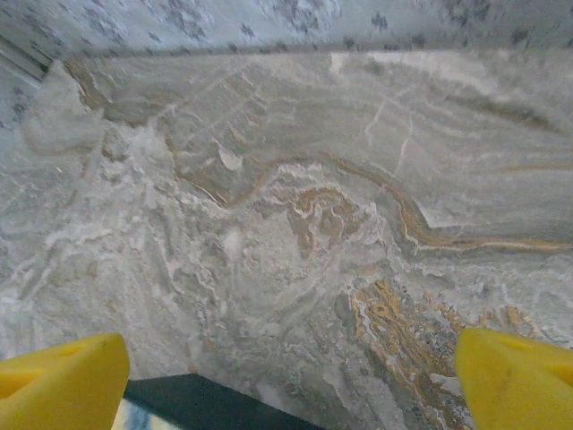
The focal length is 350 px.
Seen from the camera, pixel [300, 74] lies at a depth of 28 cm.
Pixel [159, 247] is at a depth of 28 cm.
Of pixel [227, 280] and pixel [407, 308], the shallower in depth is pixel [407, 308].
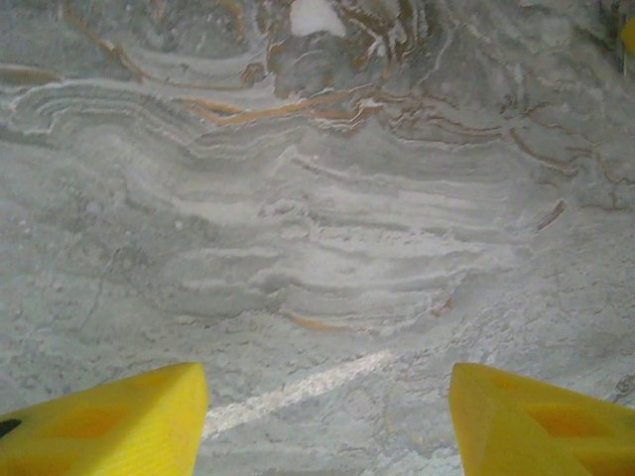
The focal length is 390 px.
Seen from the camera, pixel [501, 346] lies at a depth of 18 cm.
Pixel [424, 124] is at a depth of 16 cm.
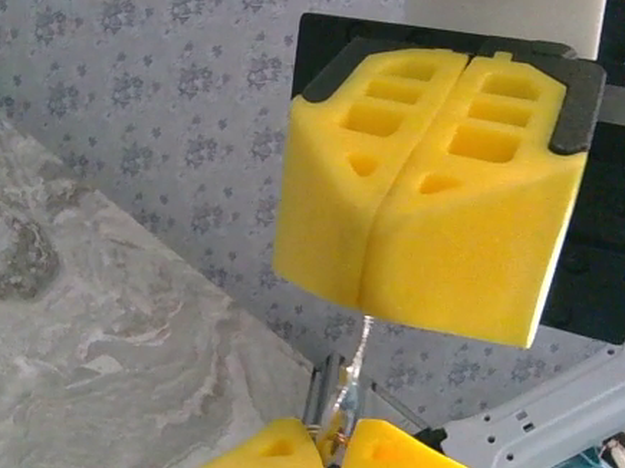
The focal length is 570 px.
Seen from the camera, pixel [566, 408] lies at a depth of 41 cm.
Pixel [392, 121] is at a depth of 10 cm.
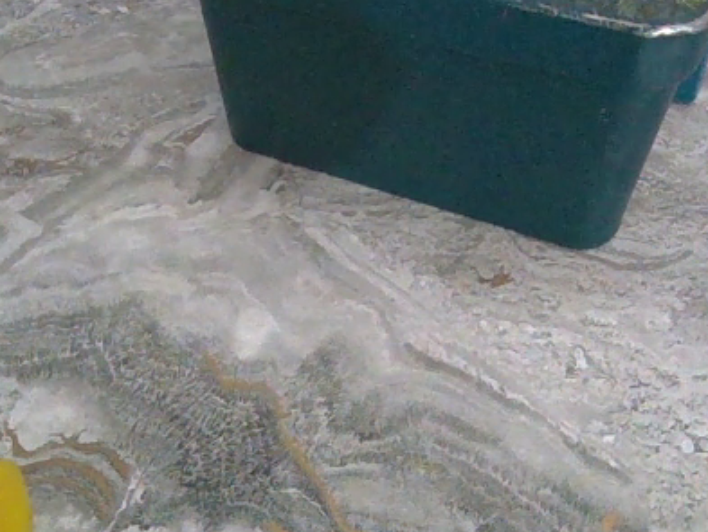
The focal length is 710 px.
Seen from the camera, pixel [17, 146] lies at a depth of 23 cm.
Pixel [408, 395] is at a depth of 17 cm.
